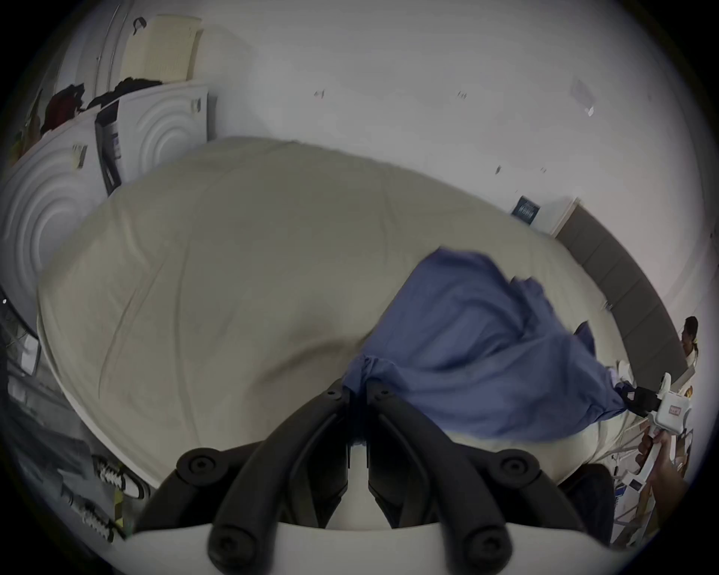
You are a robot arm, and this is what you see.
What distance separates the surface at (232, 121) from the camera?
[A] 40 centimeters
[B] 84 centimeters
[C] 19 centimeters

[B] 84 centimeters

Does the surface at (499, 192) appear deeper in the image than the surface at (441, 233)?
[A] No
[B] Yes

[B] Yes

Need the farther of the surface at (413, 105) and the surface at (448, 239) from the camera.
[A] the surface at (413, 105)
[B] the surface at (448, 239)

[A] the surface at (413, 105)

Measure the straight-line distance from the surface at (413, 105) to the surface at (448, 239).
[A] 83 centimeters
[B] 10 centimeters
[C] 21 centimeters
[D] 41 centimeters

[A] 83 centimeters

Give me the depth of the surface at (388, 141).
[A] 19 centimeters
[B] 194 centimeters
[C] 89 centimeters
[D] 41 centimeters

[C] 89 centimeters

